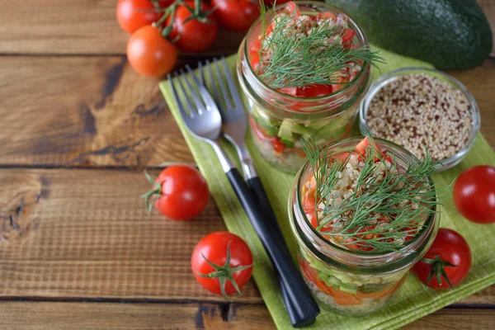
Teleop here, how wide is the mason jar with salad seen at <361, 221> so I can set the jaws (inches)? Digits only. -> 3.2
What would you say the width of the small glass bowl is (inches)? Digits only. -> 3.2
What does the glass jar seen at <355, 266> measure across (inches)? Digits only. -> 2.8
I'm wondering whether the cherry tomato seen at <178, 193> is less wide than 2 inches. -> Yep.
Tell me the distance from the viewpoint to the small glass bowl. (Unit: inches) Digits only. -> 23.4
Width across the fresh dill garnish seen at <372, 197>, please. (Unit: inches) Digits only. -> 2.6
What is the length of the glass jar seen at <355, 266> at its widest or tallest, whichever is longer (inches)? Digits only. -> 4.0
What is the true 3D distance from the cherry tomato seen at <178, 193> to the fresh dill garnish seen at <372, 197> (inches)? Digits only. -> 5.9
